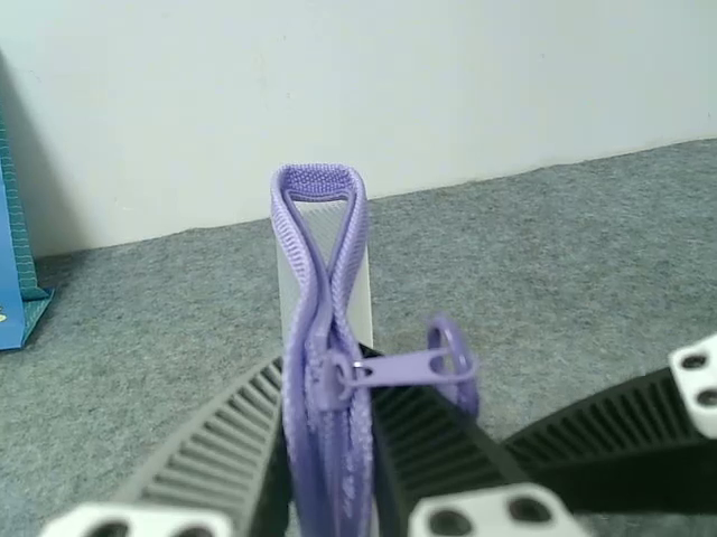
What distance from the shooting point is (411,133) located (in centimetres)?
55.7

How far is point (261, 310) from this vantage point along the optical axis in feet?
1.473

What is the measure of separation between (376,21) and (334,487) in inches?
18.76

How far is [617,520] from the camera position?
0.922 ft

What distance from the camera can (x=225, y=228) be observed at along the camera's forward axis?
56.2cm

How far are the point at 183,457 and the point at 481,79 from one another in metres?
0.533

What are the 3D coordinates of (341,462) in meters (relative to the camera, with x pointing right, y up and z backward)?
(-0.003, -0.039, -0.103)

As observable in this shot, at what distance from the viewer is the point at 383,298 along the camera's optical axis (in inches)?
17.64

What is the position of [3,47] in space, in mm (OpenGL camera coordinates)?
(-304, 192, -433)

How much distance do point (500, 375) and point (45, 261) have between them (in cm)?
47.5

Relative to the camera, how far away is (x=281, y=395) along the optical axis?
0.106m

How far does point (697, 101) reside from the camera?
1.985 feet

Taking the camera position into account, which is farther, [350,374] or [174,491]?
[350,374]

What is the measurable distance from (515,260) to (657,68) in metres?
0.307

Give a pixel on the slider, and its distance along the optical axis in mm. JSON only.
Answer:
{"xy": [334, 379], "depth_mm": 105}

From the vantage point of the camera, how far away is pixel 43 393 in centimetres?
39.4

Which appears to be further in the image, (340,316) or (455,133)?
(455,133)

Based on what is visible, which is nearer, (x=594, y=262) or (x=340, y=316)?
(x=340, y=316)
